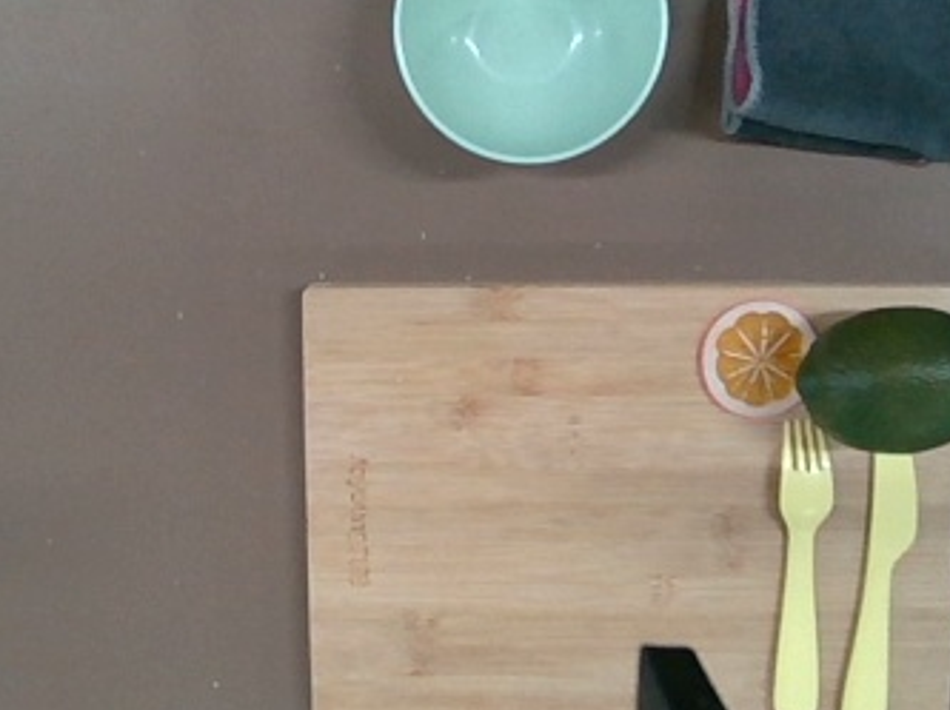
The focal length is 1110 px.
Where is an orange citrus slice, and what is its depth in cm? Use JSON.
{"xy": [751, 352], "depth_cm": 53.5}
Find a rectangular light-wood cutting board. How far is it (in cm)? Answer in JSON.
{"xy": [537, 506], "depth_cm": 55.6}
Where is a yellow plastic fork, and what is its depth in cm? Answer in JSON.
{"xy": [803, 443], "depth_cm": 53.8}
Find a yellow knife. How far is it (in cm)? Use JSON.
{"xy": [891, 486], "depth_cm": 54.2}
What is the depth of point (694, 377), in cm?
54.2
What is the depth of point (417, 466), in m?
0.56
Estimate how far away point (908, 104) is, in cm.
51.0
